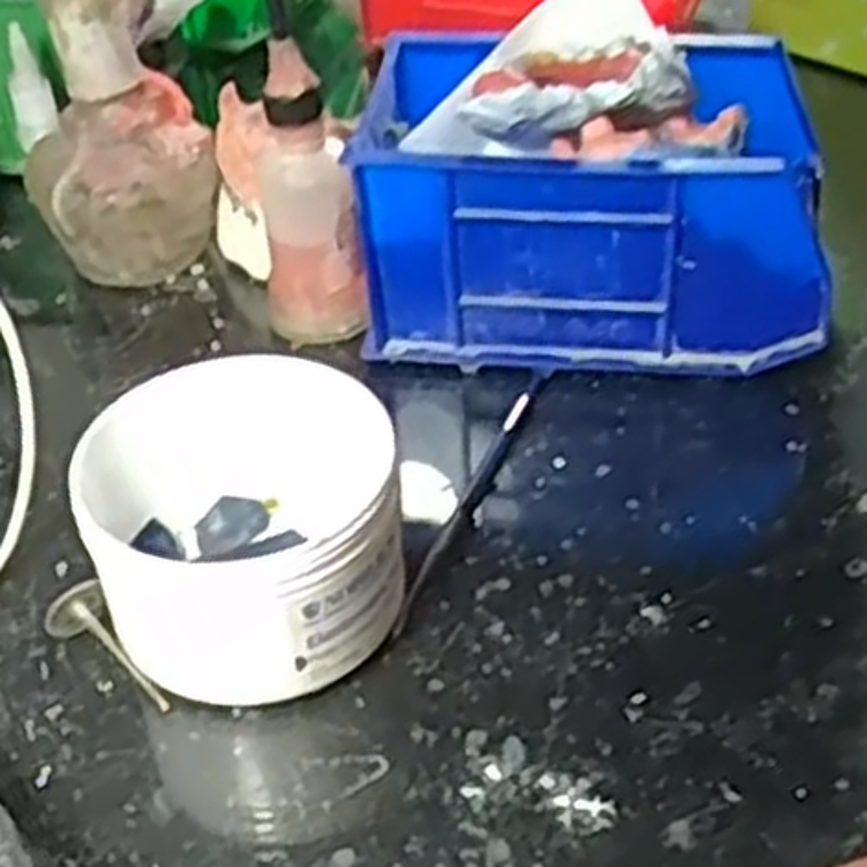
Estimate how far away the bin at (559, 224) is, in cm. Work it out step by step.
Edge pixels: (356, 203), (817, 203)
Actual size ≈ 17.3 cm
Size in pixels = 817 - 356 = 461 px
Focal length ≈ 1370 px
Distance = focal length · actual size / size in pixels = 1370 · 17.3 / 461 = 51.4 cm
